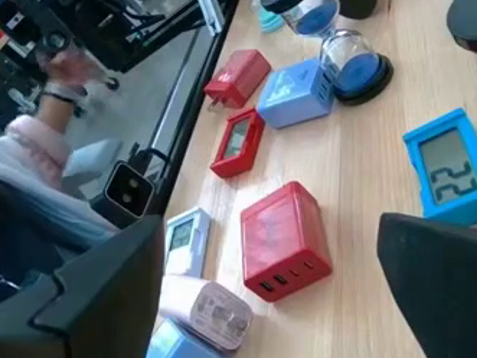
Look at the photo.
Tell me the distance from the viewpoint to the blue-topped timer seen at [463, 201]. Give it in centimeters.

I'd estimate 21.3 cm.

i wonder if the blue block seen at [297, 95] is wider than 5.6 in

No.

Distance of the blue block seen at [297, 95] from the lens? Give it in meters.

Roughly 0.353 m.

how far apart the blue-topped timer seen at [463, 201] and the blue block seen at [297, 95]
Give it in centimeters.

That's roughly 16.4 cm.

